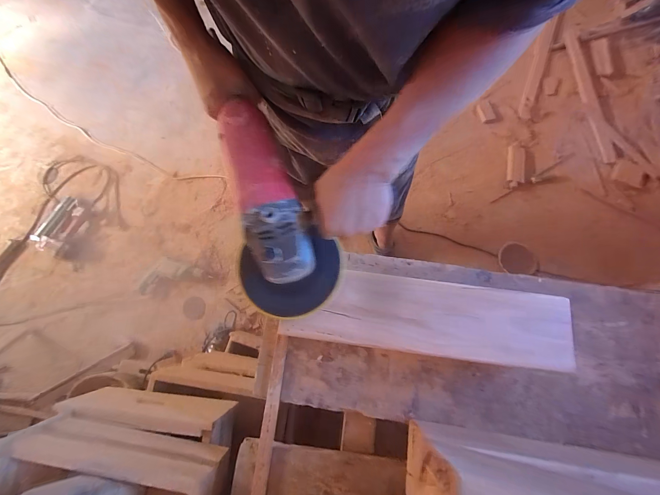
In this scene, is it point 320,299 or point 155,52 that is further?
point 155,52

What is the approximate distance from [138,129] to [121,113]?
0.515 feet

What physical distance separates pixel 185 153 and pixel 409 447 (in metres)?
1.528

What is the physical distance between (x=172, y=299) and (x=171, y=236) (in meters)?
0.291

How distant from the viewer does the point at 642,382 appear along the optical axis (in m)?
0.524

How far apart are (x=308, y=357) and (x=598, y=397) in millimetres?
547

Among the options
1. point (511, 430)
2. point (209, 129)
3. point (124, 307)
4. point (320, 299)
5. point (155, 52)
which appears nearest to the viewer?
point (320, 299)

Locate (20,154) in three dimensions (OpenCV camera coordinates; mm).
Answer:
(-1577, -474, 1418)

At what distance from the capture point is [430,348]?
42.0 cm

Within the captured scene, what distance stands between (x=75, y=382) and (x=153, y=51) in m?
1.702

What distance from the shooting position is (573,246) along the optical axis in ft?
4.331

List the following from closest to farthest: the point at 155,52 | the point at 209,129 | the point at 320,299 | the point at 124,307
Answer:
1. the point at 320,299
2. the point at 124,307
3. the point at 209,129
4. the point at 155,52

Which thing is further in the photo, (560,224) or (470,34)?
(560,224)

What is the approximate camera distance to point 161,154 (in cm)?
143.6

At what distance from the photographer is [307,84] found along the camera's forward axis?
0.333 meters

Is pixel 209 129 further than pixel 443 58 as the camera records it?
Yes

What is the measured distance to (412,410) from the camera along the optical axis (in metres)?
0.511

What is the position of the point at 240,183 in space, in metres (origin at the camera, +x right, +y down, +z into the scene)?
(-0.116, -0.083, 0.361)

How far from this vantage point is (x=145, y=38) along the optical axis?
159.2cm

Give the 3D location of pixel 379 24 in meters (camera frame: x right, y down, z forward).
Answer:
(0.039, -0.175, 0.218)

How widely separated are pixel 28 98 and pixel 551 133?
2882mm

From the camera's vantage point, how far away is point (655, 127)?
163.6cm

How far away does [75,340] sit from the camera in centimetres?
116.7
